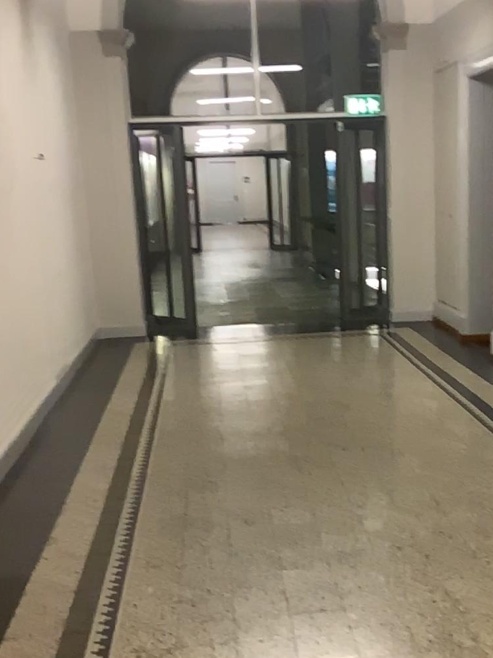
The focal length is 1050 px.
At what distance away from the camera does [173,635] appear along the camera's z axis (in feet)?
11.7

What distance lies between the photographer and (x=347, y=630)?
3520 millimetres

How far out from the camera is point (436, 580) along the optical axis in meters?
3.90

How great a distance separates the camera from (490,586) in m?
3.81
